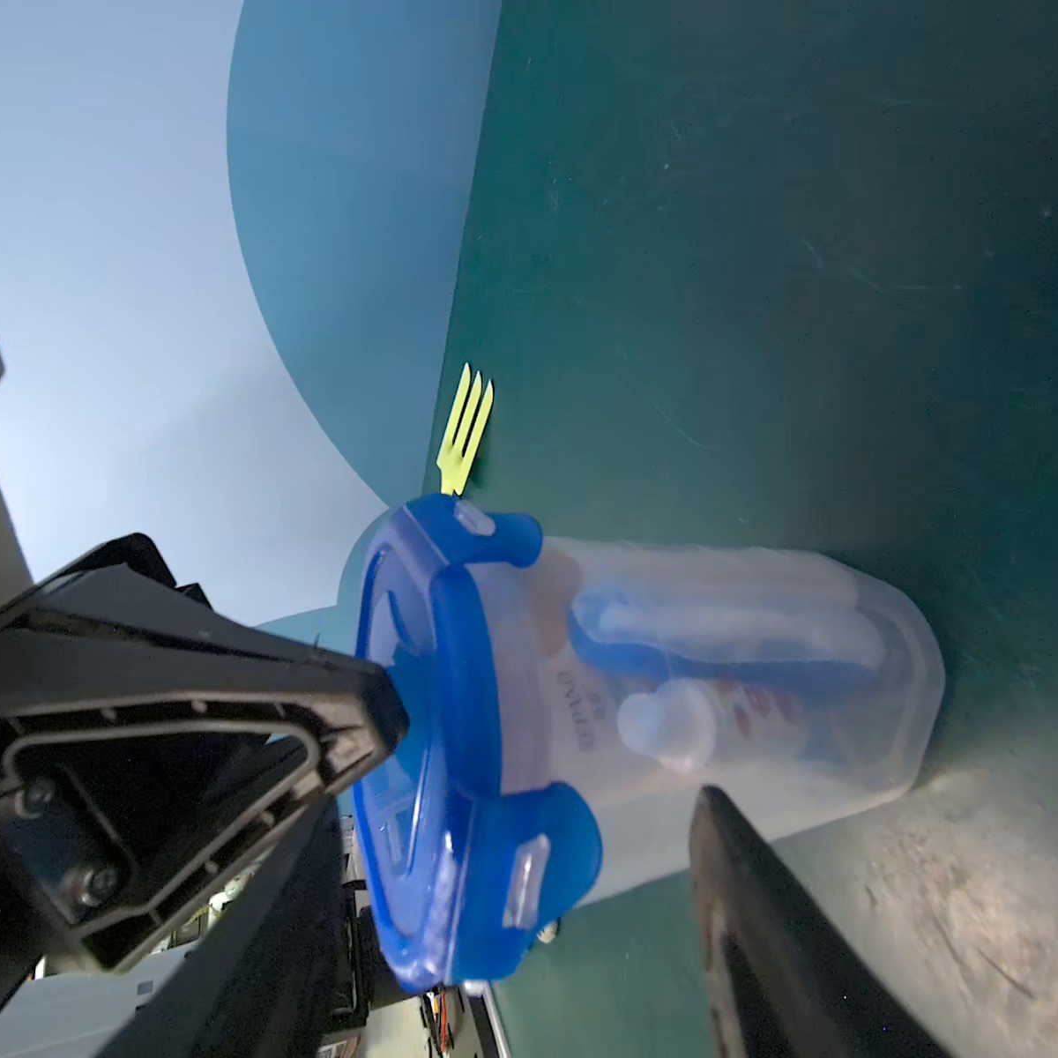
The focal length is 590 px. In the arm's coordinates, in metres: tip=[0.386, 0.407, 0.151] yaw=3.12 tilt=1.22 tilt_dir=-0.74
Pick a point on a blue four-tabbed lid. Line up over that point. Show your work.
Blue four-tabbed lid: pixel (454, 733)
Where the gripper would land: (531, 829)
Offset right in the picture ≈ -0.007 m
Offset up in the picture ≈ 0.014 m
Picture right, in the arm's axes = (cos(yaw), sin(yaw)) = (cos(3.12), sin(3.12)) = (-1.000, 0.022)
Picture up, in the arm's axes = (-sin(yaw), cos(yaw)) = (-0.022, -1.000)
Move = offset right × picture right + offset up × picture up = -0.007 × (-1.000, 0.022) + 0.014 × (-0.022, -1.000) = (0.007, -0.014) m
New position = tip + move = (0.386, 0.407) + (0.007, -0.014) = (0.393, 0.393) m
Distance to move = √(0.007² + (-0.014)²) = 0.016 m
Lined up to begin with (within 0.02 m)? 0.016 < 0.02, so yes
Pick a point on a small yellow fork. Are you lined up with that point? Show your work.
Small yellow fork: pixel (466, 426)
Where the gripper would land: (531, 829)
Offset right in the picture ≈ -0.351 m
Offset up in the picture ≈ 0.182 m
Picture right, in the arm's axes = (cos(yaw), sin(yaw)) = (cos(3.12), sin(3.12)) = (-1.000, 0.022)
Picture up, in the arm's axes = (-sin(yaw), cos(yaw)) = (-0.022, -1.000)
Move = offset right × picture right + offset up × picture up = -0.351 × (-1.000, 0.022) + 0.182 × (-0.022, -1.000) = (0.347, -0.190) m
New position = tip + move = (0.386, 0.407) + (0.347, -0.190) = (0.733, 0.217) m
Distance to move = √(0.347² + (-0.190)²) = 0.396 m
Lined up (within 0.02 m)? 0.396 ≥ 0.02, so no
